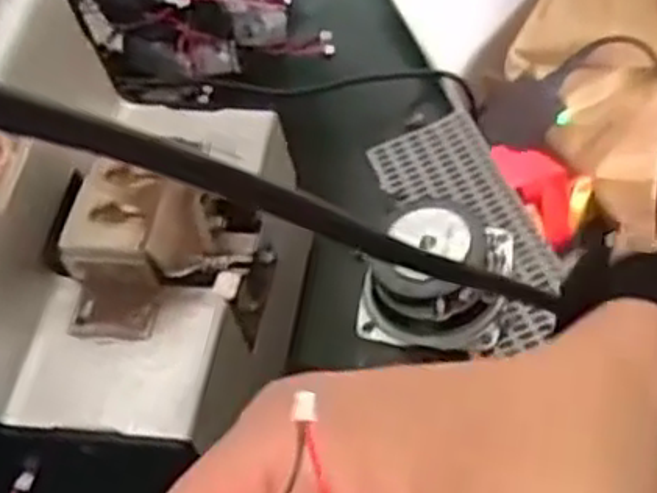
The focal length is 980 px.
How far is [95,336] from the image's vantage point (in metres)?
0.30

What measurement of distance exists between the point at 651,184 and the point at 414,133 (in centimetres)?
57.4

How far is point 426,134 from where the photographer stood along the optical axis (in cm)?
42.8

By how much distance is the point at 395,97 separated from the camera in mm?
436

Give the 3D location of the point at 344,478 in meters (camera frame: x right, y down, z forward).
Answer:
(0.003, 0.039, 0.167)

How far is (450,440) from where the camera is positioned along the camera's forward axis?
0.17 m

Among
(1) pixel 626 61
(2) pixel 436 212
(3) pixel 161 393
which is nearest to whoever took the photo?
(3) pixel 161 393

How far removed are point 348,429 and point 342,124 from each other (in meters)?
0.28

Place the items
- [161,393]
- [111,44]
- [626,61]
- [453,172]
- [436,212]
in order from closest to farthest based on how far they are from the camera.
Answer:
[161,393] < [436,212] < [453,172] < [111,44] < [626,61]

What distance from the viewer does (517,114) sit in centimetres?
94.1

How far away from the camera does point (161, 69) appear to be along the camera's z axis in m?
0.46

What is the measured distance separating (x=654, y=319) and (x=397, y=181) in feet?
0.72

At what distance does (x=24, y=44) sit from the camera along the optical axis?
297 millimetres

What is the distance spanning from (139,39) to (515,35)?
59.0 cm

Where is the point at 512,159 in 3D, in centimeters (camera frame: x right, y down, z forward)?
(14.9, -7.0, 78.4)

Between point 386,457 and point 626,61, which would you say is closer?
point 386,457

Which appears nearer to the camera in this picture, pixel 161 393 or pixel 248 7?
pixel 161 393

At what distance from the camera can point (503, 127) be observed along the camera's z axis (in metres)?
0.95

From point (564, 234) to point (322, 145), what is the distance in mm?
514

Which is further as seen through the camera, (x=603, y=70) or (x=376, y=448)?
(x=603, y=70)

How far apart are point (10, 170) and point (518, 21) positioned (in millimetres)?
763

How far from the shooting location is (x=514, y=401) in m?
0.18

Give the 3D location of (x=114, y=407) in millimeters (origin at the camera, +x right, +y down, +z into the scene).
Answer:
(-59, 45, 284)
